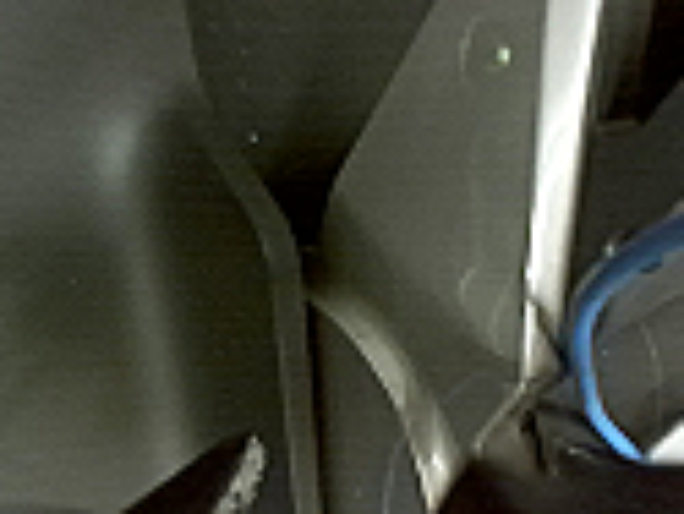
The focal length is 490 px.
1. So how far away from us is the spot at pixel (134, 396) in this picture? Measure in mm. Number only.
160
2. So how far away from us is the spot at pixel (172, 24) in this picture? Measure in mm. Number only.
160
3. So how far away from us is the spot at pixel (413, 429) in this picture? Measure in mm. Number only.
130
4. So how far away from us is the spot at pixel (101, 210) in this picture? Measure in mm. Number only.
149
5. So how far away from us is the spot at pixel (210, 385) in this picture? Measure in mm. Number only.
163
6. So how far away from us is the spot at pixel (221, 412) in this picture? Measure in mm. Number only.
164
